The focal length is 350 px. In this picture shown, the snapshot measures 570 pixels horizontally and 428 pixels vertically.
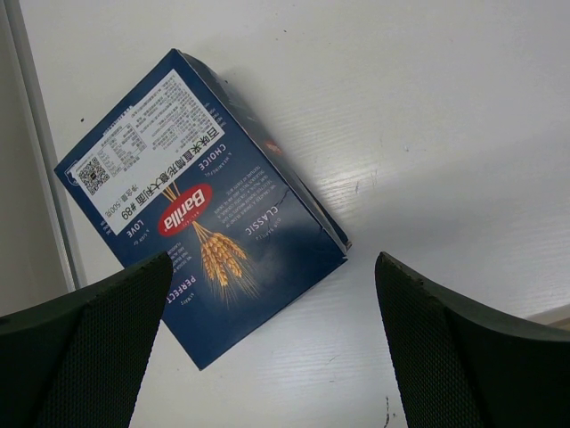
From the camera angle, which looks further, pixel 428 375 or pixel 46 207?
pixel 46 207

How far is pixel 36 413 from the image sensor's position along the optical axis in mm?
72

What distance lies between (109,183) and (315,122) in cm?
17.1

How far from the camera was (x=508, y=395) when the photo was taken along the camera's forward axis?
2.37 inches

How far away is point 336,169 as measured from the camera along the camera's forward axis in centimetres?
29.7

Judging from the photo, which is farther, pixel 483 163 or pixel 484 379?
pixel 483 163

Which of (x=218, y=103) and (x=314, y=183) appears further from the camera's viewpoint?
(x=314, y=183)

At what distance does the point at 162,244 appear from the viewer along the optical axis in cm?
25.1

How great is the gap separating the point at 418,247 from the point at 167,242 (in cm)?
19.6

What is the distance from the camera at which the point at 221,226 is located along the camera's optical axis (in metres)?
0.242

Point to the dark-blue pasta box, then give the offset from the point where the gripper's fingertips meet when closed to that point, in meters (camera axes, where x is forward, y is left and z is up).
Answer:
(206, 224), offset (0.094, 0.049, 0.012)

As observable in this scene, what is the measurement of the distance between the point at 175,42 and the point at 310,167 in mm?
174

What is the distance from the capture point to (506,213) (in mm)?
270

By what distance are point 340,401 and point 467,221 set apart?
7.43 inches

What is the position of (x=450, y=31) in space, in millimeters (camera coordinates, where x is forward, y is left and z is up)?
(273, -130, 146)

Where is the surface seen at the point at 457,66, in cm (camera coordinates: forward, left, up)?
(27.2, -13.6, 11.9)

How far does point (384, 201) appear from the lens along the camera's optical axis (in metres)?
0.290

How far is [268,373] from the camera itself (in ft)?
1.053
